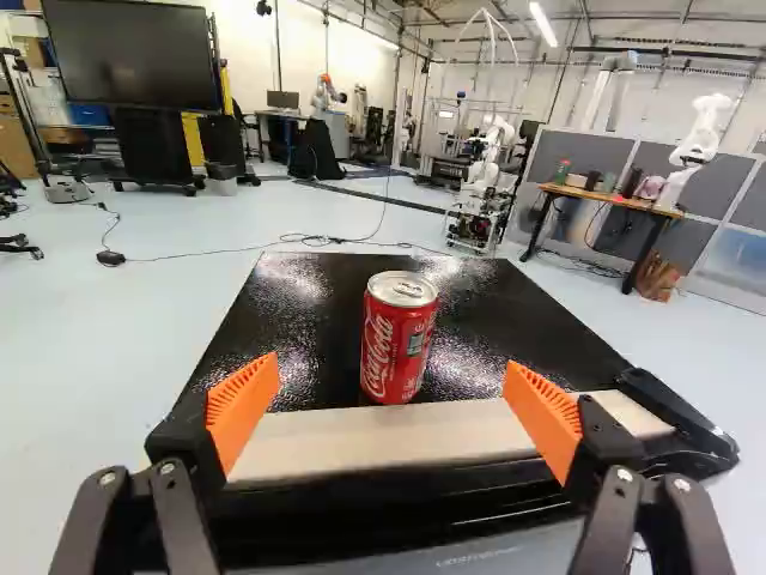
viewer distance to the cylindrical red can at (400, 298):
20 cm
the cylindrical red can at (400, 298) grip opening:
5 cm
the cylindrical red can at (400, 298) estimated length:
11 cm
